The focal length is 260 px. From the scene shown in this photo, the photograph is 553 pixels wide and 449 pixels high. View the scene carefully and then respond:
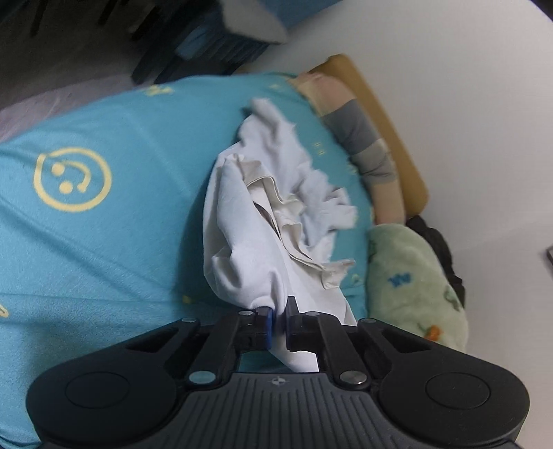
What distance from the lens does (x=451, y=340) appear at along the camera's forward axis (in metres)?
0.453

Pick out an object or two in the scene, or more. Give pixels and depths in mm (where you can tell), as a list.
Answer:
- teal bedsheet (121, 225): 193 mm
- crumpled white garment (263, 220)

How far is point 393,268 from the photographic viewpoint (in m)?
0.561

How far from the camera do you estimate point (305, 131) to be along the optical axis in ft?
1.939

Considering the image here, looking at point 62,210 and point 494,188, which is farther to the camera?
point 494,188

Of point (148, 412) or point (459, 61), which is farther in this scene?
point (459, 61)

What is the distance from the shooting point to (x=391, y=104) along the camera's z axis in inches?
39.49

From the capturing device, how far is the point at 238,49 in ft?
2.587

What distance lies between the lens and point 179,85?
33.5 cm

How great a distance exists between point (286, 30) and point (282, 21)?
1.95 inches

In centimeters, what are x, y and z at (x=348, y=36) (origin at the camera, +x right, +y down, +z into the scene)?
(32.3, -94.5, 88.3)

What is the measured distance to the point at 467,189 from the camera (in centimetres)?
105.6

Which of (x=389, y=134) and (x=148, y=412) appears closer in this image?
(x=148, y=412)

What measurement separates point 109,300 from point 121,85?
0.865 meters

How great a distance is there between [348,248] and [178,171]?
16.10 inches

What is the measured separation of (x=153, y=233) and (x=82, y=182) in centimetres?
8.5

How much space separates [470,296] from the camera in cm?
94.1

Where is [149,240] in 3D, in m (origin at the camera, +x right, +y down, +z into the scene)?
(-0.116, 0.000, 0.211)
